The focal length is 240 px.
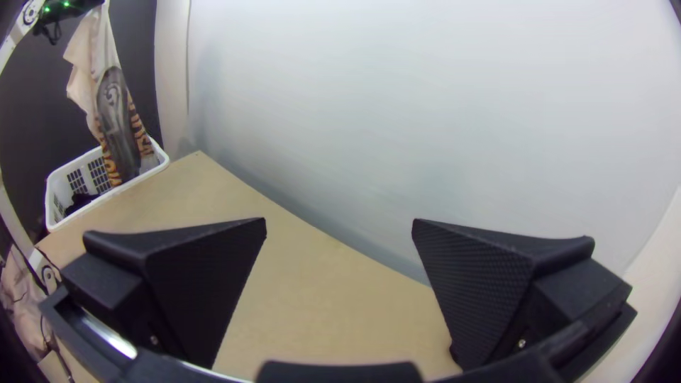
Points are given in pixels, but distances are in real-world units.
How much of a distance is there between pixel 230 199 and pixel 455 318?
0.66m

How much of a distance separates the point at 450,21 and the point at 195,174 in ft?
2.65

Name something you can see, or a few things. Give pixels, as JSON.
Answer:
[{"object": "t-shirt", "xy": [114, 106]}]

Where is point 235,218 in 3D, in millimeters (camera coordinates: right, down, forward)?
(-269, 144, 572)

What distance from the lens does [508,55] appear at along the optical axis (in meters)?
0.35

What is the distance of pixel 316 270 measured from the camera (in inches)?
19.59

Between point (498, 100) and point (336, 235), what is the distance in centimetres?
61.4

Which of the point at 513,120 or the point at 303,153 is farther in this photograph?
the point at 303,153

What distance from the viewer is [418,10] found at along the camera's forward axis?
1.350 feet

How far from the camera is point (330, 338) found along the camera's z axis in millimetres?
367

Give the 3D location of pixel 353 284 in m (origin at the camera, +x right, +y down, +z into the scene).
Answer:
(0.028, 0.264, 0.484)

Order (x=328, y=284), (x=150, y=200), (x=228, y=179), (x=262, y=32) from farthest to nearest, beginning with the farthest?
(x=228, y=179) > (x=262, y=32) > (x=150, y=200) > (x=328, y=284)

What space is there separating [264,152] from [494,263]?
2.677 ft

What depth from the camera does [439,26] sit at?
0.41 meters

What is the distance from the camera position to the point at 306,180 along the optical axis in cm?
74.9

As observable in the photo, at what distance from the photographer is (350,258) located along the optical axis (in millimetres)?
545

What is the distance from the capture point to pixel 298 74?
62.1cm

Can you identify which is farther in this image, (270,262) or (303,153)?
(303,153)
